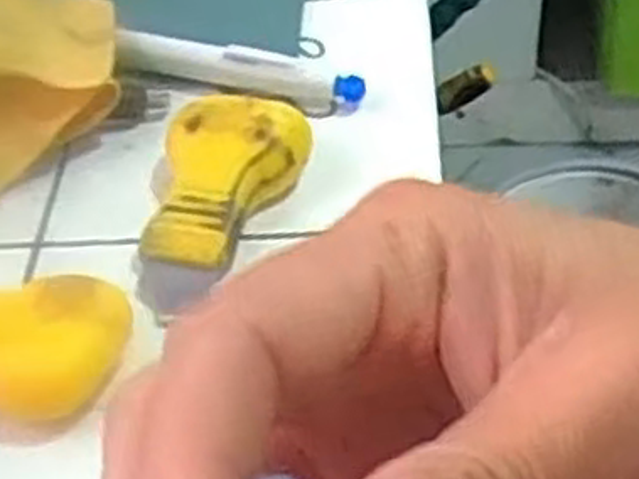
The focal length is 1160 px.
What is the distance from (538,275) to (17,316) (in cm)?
13.5

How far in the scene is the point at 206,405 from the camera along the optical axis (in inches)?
5.42

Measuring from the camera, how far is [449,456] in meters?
0.143

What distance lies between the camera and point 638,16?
1.328 m

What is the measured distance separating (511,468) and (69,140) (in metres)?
0.210

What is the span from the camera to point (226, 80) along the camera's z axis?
1.124ft

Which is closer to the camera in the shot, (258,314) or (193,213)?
(258,314)

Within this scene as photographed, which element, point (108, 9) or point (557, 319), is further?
point (108, 9)

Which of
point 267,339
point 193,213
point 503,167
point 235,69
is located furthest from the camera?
point 503,167

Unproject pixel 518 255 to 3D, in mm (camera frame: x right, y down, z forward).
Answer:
(28, 2, 163)

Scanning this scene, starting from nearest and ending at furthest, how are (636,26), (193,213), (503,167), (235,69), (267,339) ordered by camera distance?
(267,339), (193,213), (235,69), (636,26), (503,167)

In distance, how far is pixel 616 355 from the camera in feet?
0.503

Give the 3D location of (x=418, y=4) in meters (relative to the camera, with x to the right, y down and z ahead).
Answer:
(0.032, -0.075, 0.380)

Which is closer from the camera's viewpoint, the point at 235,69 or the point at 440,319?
the point at 440,319

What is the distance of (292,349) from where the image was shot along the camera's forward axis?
0.483 feet

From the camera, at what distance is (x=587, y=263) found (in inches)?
6.46

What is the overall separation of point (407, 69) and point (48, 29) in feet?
0.362

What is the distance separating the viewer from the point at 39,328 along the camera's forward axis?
0.825 feet

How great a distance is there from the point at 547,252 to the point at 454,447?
35mm

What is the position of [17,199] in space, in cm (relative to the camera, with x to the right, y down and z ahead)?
(-8.2, -1.1, 31.5)

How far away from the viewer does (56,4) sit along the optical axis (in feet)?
1.153

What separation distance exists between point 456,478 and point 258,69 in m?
0.216

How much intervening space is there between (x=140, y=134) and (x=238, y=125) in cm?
4.4
